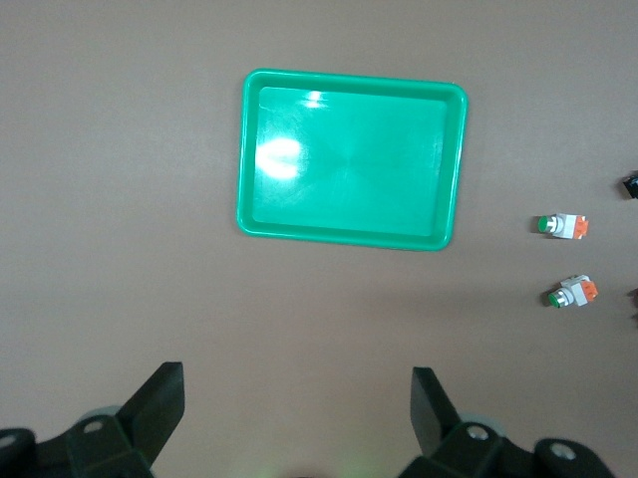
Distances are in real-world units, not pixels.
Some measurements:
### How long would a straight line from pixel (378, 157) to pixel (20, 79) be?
about 57.7 cm

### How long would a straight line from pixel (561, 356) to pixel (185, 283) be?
about 64.2 cm

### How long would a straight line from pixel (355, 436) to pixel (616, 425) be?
about 44.7 cm

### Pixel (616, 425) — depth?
about 65.7 cm

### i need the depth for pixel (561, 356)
about 64.4 cm

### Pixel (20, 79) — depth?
about 60.5 cm

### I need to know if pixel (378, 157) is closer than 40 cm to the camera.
no

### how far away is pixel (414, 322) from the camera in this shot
about 64.2 cm

